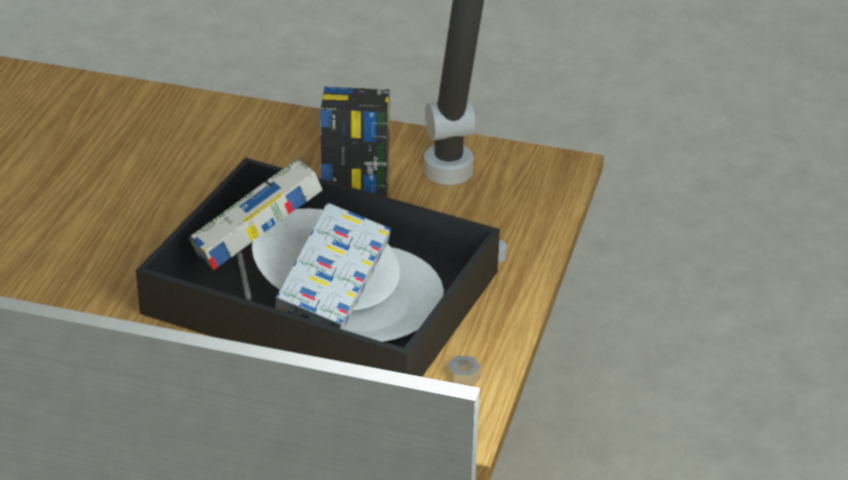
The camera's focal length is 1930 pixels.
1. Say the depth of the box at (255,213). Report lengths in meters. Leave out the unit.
2.61
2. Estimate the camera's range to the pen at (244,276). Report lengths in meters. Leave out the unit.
2.67
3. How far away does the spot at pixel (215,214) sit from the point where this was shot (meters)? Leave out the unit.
2.73
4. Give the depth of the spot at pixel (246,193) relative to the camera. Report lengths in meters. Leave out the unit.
2.80
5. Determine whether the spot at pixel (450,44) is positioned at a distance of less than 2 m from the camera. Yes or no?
No.
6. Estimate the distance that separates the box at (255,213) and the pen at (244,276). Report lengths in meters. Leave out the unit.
0.11
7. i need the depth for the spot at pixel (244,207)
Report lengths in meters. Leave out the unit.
2.62
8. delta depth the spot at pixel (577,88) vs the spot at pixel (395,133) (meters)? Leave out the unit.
1.38
